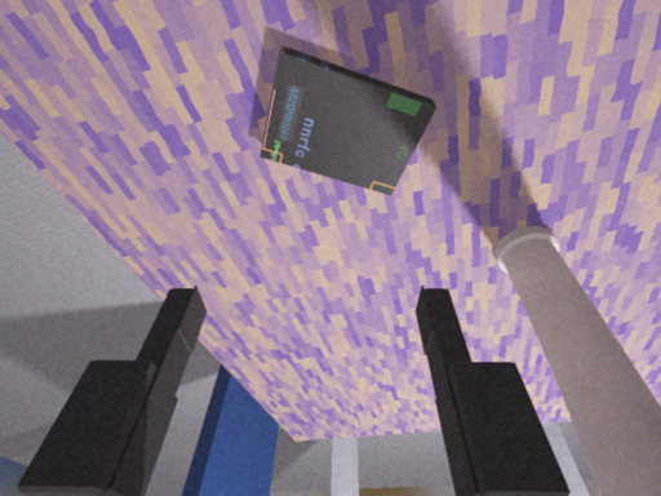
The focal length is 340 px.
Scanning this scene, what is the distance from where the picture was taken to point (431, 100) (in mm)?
392

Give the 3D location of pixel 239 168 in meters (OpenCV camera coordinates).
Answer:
(-0.125, -0.109, 0.466)

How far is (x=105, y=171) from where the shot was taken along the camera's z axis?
47.5 cm

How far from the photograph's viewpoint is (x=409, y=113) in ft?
1.250

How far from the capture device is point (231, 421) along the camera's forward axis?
4.263ft

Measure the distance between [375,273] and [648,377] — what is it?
2.448 feet

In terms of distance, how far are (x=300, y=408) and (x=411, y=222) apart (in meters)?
0.709

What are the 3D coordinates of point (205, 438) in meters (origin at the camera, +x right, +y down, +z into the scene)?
(-0.436, 0.666, 1.187)

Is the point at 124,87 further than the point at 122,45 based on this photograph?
Yes

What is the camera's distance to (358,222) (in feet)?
1.709

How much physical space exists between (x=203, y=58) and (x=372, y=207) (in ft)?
0.924

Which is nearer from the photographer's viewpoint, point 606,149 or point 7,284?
point 606,149

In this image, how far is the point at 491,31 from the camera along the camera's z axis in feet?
1.150

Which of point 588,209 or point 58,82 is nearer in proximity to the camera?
point 58,82

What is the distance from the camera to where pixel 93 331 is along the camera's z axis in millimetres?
1968

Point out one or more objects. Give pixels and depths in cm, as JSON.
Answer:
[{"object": "book", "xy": [342, 123], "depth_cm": 39.1}]

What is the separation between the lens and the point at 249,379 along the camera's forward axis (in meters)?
0.865

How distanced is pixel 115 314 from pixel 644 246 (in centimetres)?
215.8
